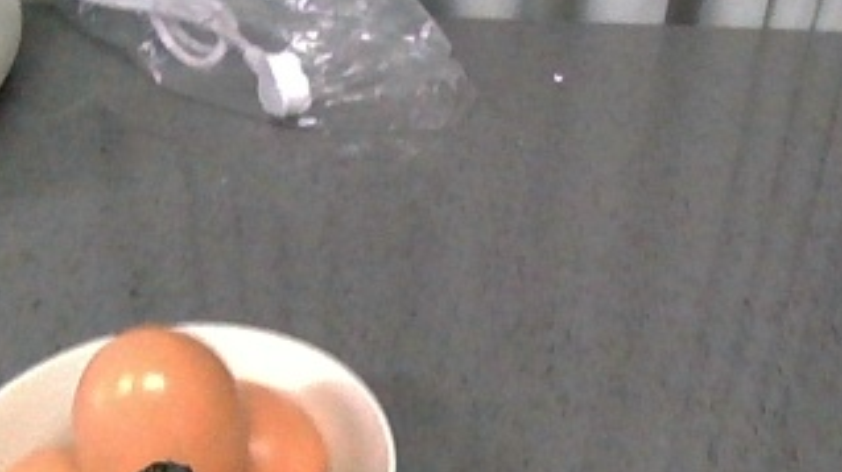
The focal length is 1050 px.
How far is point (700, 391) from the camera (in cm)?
39.5
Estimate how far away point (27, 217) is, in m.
0.445
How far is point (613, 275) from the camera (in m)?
0.453
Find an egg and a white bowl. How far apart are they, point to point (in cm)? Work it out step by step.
Egg: at (157, 391), depth ~ 25.6 cm
White bowl: at (27, 415), depth ~ 29.5 cm
Gap across the image ~ 5.2 cm
Depth gap = 29.5 - 25.6 = 3.9 cm
Straight-line distance = sqrt(gap across the image**2 + depth gap**2) = sqrt(5.2**2 + 3.9**2) = 6.5 cm
